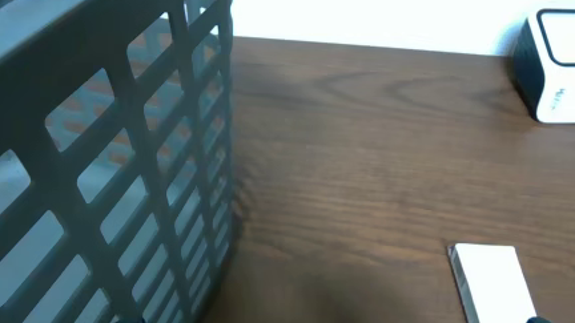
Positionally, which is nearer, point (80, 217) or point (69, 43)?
point (69, 43)

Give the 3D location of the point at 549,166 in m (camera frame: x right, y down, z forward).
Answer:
(0.274, 0.005, 0.426)

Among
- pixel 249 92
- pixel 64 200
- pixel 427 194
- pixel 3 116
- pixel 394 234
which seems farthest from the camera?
pixel 249 92

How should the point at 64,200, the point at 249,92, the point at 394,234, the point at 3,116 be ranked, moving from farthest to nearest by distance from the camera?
1. the point at 249,92
2. the point at 394,234
3. the point at 64,200
4. the point at 3,116

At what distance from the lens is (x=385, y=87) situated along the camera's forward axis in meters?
0.522

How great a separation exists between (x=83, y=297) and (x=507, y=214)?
1.181 feet

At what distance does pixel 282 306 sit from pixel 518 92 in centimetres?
40.0

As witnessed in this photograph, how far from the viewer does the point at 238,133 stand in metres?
0.463

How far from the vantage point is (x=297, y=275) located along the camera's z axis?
0.342 m

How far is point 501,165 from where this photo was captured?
0.427 meters

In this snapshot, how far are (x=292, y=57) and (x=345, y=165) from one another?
7.91 inches

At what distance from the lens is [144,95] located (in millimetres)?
151

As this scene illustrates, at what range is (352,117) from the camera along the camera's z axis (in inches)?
18.94

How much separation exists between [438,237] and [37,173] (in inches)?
12.83

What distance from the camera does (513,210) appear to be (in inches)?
15.20

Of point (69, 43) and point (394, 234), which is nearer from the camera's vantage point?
point (69, 43)

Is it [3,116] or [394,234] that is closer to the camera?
[3,116]

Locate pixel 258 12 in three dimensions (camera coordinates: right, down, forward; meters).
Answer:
(-0.035, -0.195, 0.586)

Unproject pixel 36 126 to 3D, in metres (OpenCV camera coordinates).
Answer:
(-0.058, -0.008, 0.107)

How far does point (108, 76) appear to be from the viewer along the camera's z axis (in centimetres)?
12.9

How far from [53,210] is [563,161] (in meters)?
0.471

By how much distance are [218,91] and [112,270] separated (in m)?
0.097

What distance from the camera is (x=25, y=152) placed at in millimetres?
107
